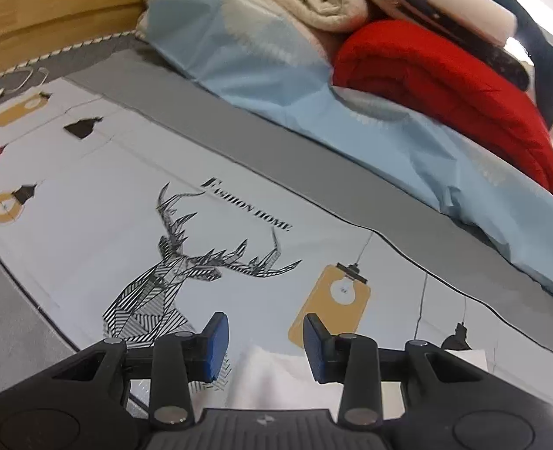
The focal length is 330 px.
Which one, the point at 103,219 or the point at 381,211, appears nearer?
the point at 103,219

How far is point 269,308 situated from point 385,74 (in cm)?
49.7

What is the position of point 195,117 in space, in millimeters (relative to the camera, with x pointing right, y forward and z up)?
(-141, 538, 190)

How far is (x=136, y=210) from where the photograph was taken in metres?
0.356

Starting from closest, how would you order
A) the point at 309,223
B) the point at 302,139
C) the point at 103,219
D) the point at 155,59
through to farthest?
the point at 103,219, the point at 309,223, the point at 302,139, the point at 155,59

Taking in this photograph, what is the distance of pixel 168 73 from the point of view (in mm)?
653

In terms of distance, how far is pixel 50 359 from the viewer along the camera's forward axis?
0.212 metres

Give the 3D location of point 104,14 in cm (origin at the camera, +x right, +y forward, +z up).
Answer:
(-48.5, 68.8, 61.2)

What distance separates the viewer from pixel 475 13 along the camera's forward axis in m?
0.476

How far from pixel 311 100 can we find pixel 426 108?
0.231 meters

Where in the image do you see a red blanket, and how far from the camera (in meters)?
(442, 86), 0.511 meters

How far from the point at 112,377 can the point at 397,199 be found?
0.518 metres

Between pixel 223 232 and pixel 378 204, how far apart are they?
0.256m

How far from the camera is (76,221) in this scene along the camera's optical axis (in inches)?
12.67

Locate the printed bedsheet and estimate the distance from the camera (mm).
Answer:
(102,212), 341 mm

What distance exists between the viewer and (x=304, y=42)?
58.6 centimetres

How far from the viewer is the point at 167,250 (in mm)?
330

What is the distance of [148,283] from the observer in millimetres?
296

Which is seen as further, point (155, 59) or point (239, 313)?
point (155, 59)
